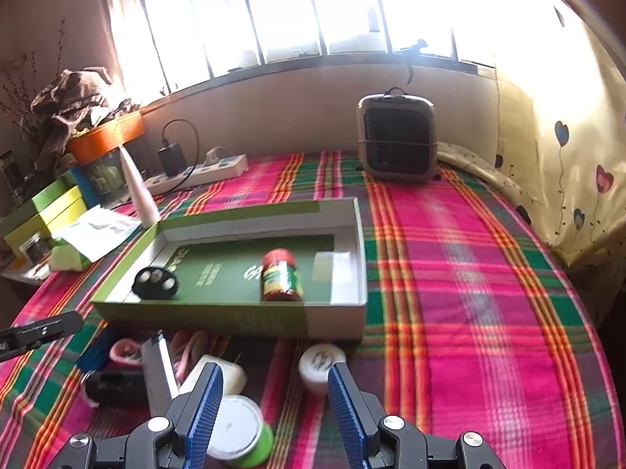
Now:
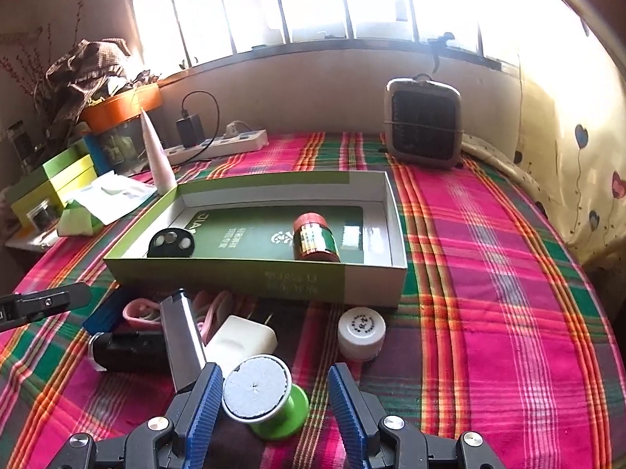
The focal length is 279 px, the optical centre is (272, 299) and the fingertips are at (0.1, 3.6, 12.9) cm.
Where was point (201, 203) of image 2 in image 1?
[181, 238]
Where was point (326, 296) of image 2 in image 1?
[292, 332]
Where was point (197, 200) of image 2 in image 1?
[177, 235]
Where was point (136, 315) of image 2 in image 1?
[122, 355]
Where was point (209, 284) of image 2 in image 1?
[186, 322]
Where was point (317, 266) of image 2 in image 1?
[278, 308]
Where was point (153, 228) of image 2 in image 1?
[137, 266]
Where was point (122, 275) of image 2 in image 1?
[109, 314]
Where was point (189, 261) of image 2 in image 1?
[168, 303]
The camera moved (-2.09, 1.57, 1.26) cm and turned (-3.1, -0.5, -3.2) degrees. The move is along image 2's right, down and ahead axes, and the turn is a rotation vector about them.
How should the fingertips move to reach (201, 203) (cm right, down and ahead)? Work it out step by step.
In image 1: (181, 238)
Lens distortion: small
With the camera's turn undone = (181, 238) rotated by (3.1, 0.5, 3.2) degrees = (186, 217)
Shift in x = 186 - 201 = -15 px
Pixels from centre = 186 - 272 = -86 px
Depth = (focal length × move right - pixels from centre × move ahead) / shift = (279 × (-2.09) - (-86) × 1.26) / (-15) = (-583.11 - (-108.36)) / (-15) = -474.75 / (-15) = 31.6 cm
Right of the camera ≈ -8.6 cm
Down from the camera ≈ -11.8 cm
Offset = (right, down, depth) - fingertips = (-8.6, -11.8, 31.6) - (0.1, 3.6, 12.9) = (-8.7, -15.4, 18.7) cm
If I closed now, would that point be between the fingertips? no
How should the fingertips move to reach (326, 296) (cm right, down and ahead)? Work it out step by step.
In image 1: (292, 332)
Lens distortion: small
With the camera's turn undone = (292, 332) rotated by (3.1, 0.5, 3.2) degrees = (293, 318)
Shift in x = 293 - 326 = -33 px
Pixels from centre = 293 - 272 = 21 px
Depth = (focal length × move right - pixels from centre × move ahead) / shift = (279 × (-2.09) - 21 × 1.26) / (-33) = (-583.11 - 26.46) / (-33) = -609.57 / (-33) = 18.5 cm
Right of the camera = (x - centre x) × depth / focal length = (326 - 272) × 18.5 / 279 = 3.6 cm
Down from the camera = (y - centre y) × depth / focal length = (296 - 299) × 18.5 / 279 = -0.2 cm
Offset = (right, down, depth) - fingertips = (3.6, -0.2, 18.5) - (0.1, 3.6, 12.9) = (3.5, -3.8, 5.6) cm
If I closed now, would that point be between the fingertips? no
